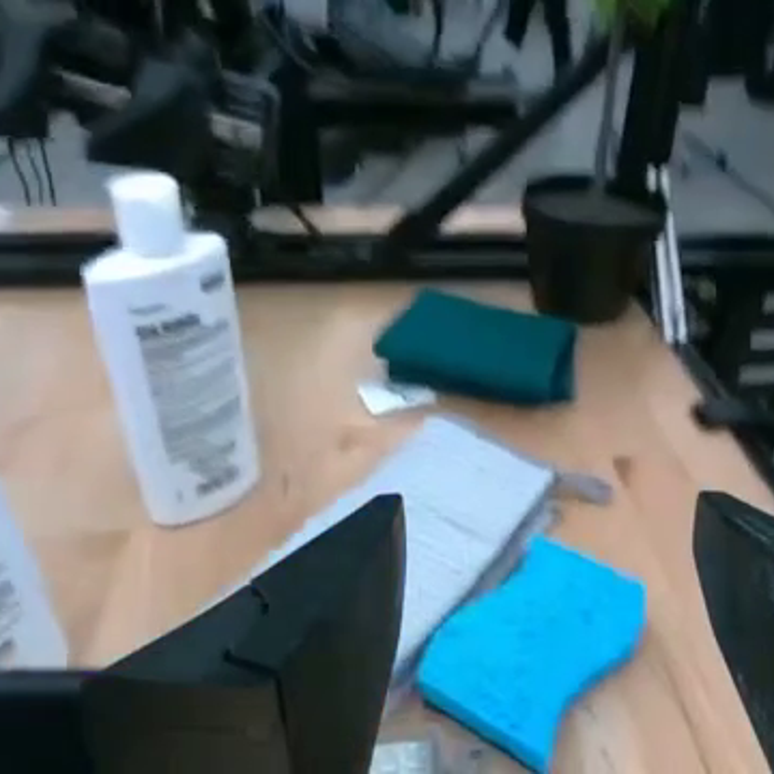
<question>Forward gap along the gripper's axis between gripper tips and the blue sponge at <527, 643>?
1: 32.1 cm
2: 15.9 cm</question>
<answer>2</answer>
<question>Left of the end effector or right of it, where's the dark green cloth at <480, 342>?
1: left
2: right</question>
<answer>1</answer>
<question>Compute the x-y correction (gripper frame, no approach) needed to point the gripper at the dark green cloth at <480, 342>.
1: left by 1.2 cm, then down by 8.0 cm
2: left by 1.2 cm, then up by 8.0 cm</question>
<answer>1</answer>
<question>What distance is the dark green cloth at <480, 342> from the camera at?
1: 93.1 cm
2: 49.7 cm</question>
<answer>2</answer>
